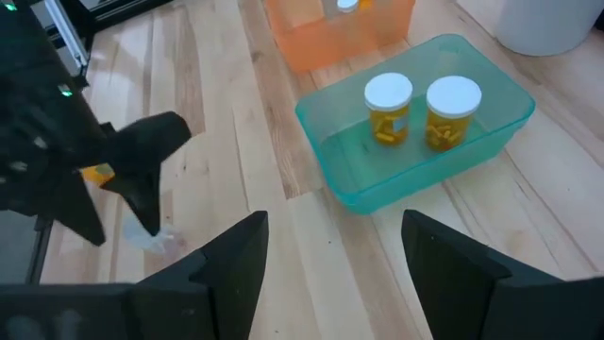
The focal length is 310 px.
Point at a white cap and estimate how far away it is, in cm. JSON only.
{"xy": [454, 94], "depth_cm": 27.5}
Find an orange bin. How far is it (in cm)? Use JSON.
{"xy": [322, 36], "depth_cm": 38.8}
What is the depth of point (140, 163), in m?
0.224
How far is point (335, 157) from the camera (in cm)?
35.2
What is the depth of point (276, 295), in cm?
29.1
